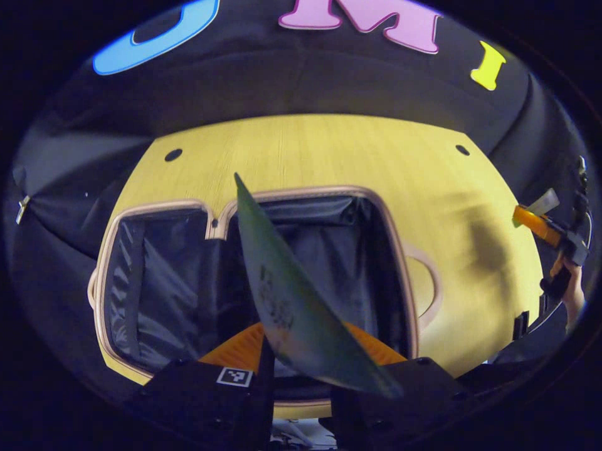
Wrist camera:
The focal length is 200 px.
<question>What's the camera depth reading for the surface at x=444, y=281 in cm? Number only.</question>
<answer>26.7</answer>
<question>Distance of the surface at x=194, y=272 from the lens in cm? Number only.</question>
<answer>25.8</answer>
<question>What distance is there between the open suitcase at pixel x=303, y=212 and the surface at x=382, y=125 in cm? Number only.</question>
<answer>41.7</answer>
<question>Estimate the distance from the camera to the open suitcase at pixel x=303, y=212. In cm, please. Number only.</question>
<answer>29.6</answer>
<question>If you stretched a string from the surface at x=194, y=272 straight to the surface at x=444, y=281, how long would it be in cm? Number only.</question>
<answer>40.6</answer>
<question>Depth to the surface at x=261, y=138, please. In cm, please. Number only.</question>
<answer>43.9</answer>
<question>Which is closest to the camera between the surface at x=161, y=356 and the surface at x=195, y=191?</question>
<answer>surface at x=161, y=356</answer>
